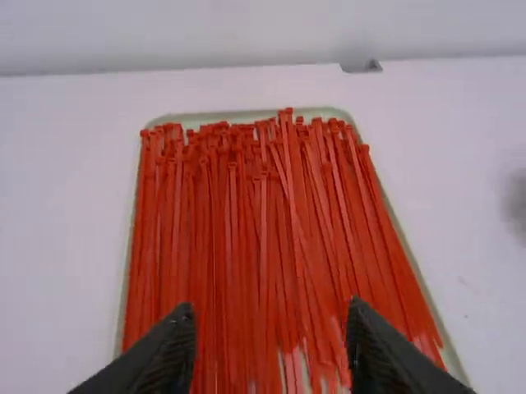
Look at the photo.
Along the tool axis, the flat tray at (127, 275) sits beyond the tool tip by 152 mm.
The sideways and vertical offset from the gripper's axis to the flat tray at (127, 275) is 125 mm left and 110 mm down.
